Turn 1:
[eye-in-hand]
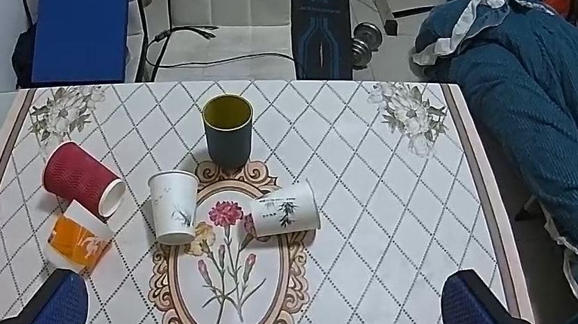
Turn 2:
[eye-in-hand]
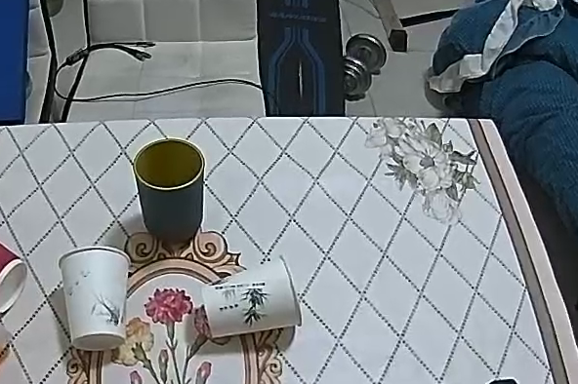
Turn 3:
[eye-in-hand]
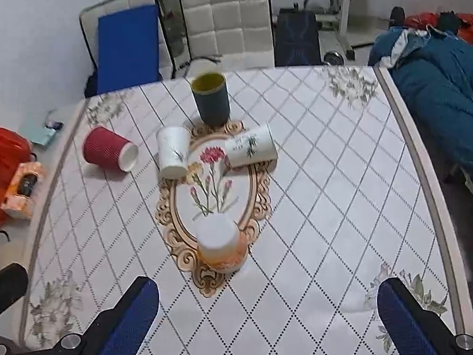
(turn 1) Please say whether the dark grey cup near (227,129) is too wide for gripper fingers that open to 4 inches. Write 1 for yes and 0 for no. 0
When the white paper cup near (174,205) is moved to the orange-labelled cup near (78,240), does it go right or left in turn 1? left
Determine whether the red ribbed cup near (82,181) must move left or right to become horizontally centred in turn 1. right
